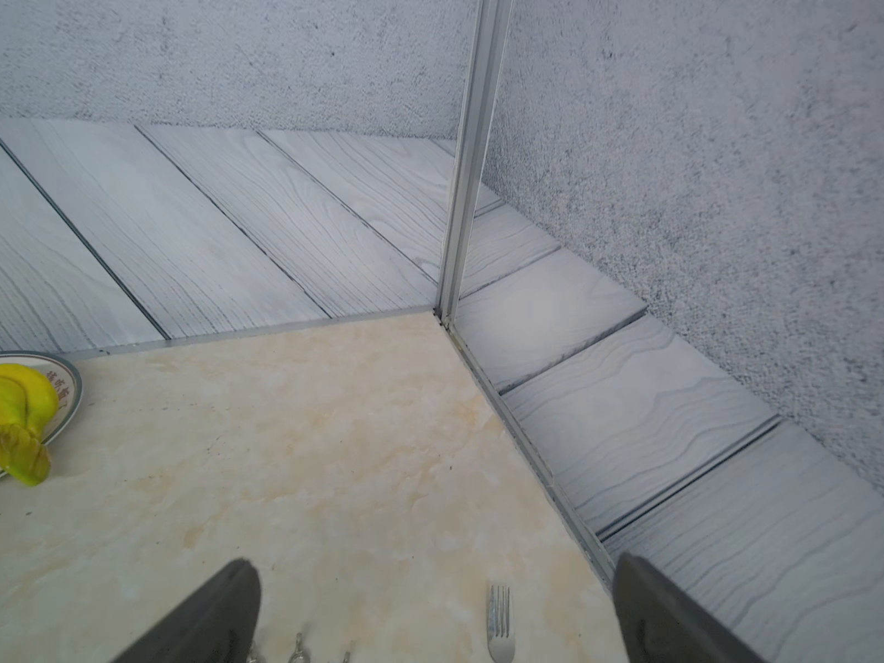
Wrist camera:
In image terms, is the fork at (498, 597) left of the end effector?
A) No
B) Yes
A) No
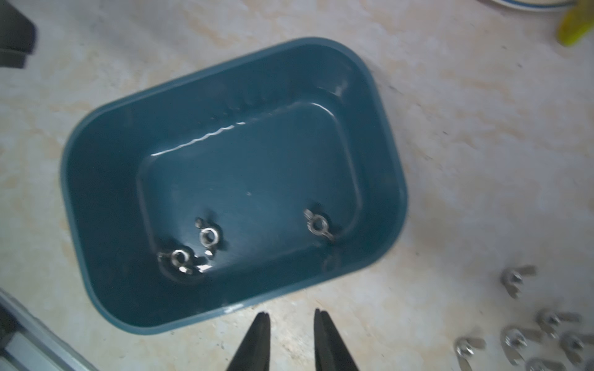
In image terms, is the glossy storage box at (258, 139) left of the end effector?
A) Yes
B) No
A) Yes
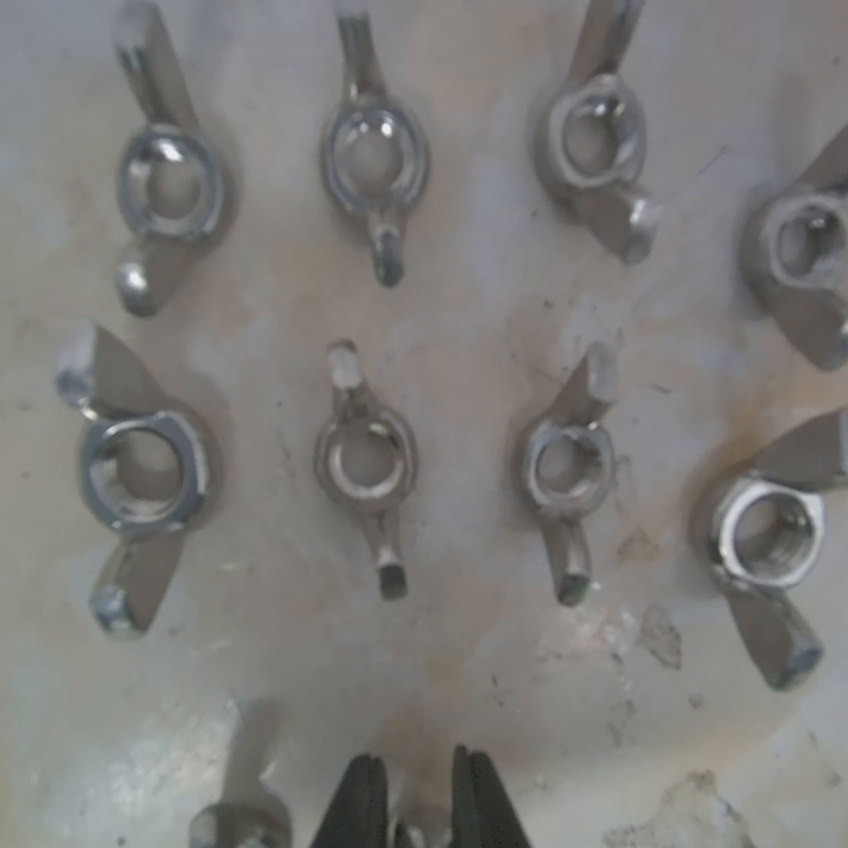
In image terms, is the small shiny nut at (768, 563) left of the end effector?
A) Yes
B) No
B) No
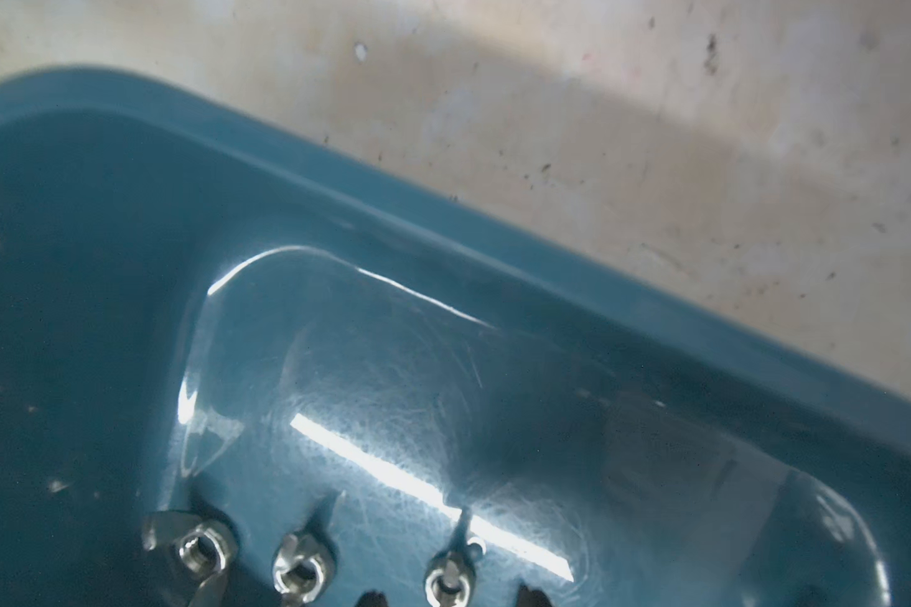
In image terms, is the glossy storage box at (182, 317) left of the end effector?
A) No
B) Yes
B) Yes
